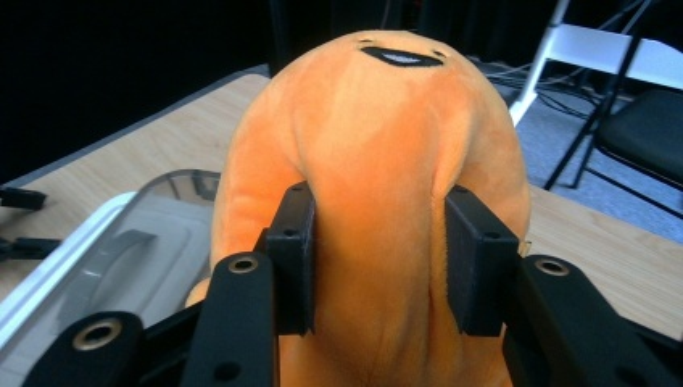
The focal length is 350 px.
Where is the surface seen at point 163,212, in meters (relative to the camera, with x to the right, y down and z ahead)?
(-0.157, 0.017, 0.309)

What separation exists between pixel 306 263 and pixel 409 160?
3.7cm

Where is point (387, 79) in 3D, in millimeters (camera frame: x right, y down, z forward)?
(13, -31, 95)

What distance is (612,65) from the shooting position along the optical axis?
1460mm

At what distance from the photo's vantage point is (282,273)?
74 mm

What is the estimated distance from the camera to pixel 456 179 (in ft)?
0.311

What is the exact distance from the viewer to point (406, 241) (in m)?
0.088

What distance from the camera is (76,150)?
44.55 inches

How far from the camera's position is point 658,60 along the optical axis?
130.3 centimetres

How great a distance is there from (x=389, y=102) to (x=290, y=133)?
1.13 inches

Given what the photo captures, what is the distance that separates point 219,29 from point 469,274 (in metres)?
1.619

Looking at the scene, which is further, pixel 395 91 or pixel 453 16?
pixel 453 16

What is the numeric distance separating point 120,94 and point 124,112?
2.50 inches

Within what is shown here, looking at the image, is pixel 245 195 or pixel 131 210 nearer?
pixel 245 195

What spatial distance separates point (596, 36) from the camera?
4.779 feet

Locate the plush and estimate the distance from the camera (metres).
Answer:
[379, 162], 0.088 metres

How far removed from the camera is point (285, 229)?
7.5 cm

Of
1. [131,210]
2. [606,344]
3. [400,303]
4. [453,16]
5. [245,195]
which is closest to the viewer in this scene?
[606,344]
